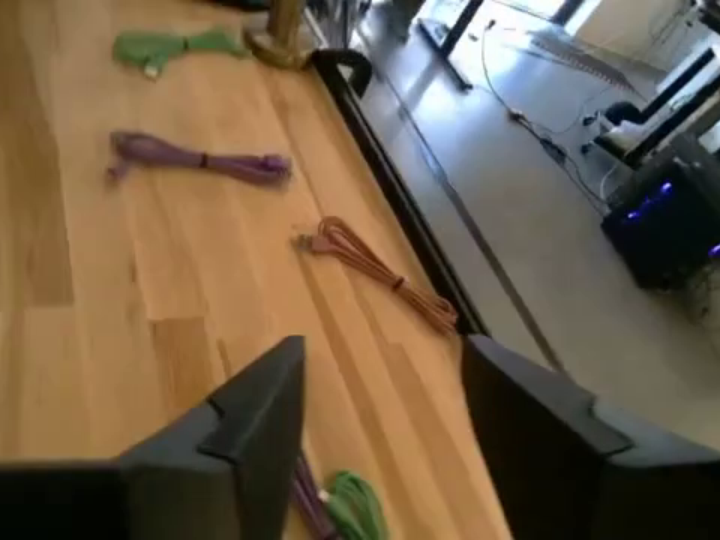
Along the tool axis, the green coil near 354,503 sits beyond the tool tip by 0.15 meters.
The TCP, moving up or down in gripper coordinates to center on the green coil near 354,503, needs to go 0.20 meters down.
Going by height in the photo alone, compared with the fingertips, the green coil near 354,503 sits lower.
